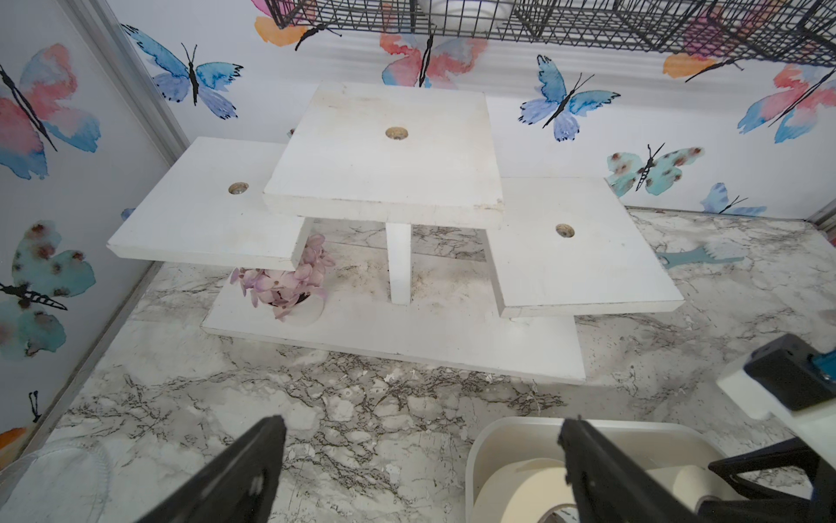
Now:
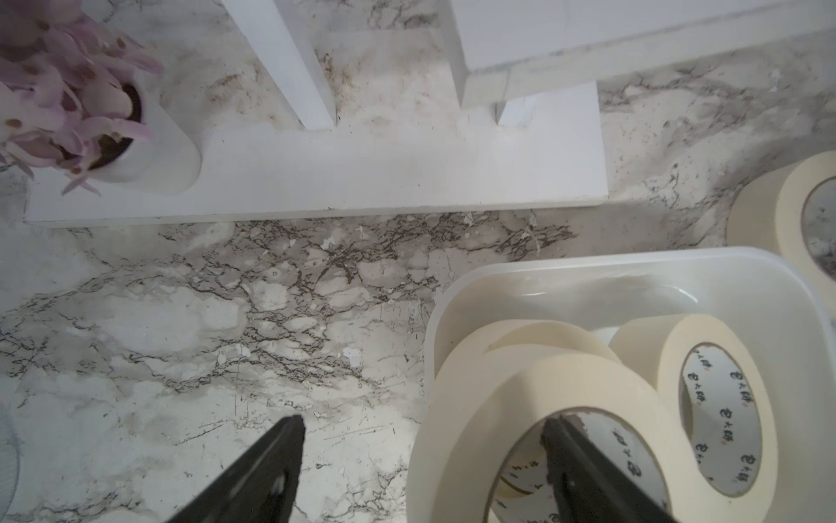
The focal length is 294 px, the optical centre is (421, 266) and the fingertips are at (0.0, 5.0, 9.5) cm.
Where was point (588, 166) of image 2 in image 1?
[570, 357]
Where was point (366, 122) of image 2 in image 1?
[428, 304]
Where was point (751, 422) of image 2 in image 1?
out of view
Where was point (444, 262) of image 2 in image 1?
[470, 407]
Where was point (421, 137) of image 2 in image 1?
[462, 319]
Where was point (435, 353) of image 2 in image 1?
[473, 483]
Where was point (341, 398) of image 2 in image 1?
[378, 511]
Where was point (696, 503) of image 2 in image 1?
out of view
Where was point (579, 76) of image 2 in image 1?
[563, 314]
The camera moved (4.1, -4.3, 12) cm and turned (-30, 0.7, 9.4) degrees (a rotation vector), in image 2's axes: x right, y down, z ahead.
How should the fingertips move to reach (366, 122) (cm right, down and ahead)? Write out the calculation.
In image 1: (428, 304)
Lens distortion: small
Corrected for the turn = (428, 304) rotated by (30, -0.7, -9.4) degrees = (418, 143)
Shift in x = 418 - 366 = 52 px
Pixels from centre = 418 - 421 = -3 px
Depth = (focal length × move right - pixels from centre × move ahead) / shift = (294 × 4.1 - (-3) × 12) / 52 = (1205.4 - (-36)) / 52 = 1241.4 / 52 = 23.9 cm
Right of the camera ≈ -4.5 cm
Down from the camera ≈ -11.0 cm
Offset = (right, down, depth) - fingertips = (-4.5, -11.0, 23.9) - (0.0, 5.0, 9.5) = (-4.5, -16.0, 14.4) cm
Between the fingers? no
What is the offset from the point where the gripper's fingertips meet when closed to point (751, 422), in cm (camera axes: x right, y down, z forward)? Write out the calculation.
In image 1: out of view, so can't triangulate
Depth by eye ≈ 18.7 cm
Right of the camera ≈ 21.1 cm
Down from the camera ≈ 9.4 cm
Offset = (right, down, depth) - fingertips = (21.1, 9.4, 18.7) - (0.0, 5.0, 9.5) = (21.1, 4.4, 9.2) cm
Between the fingers? no
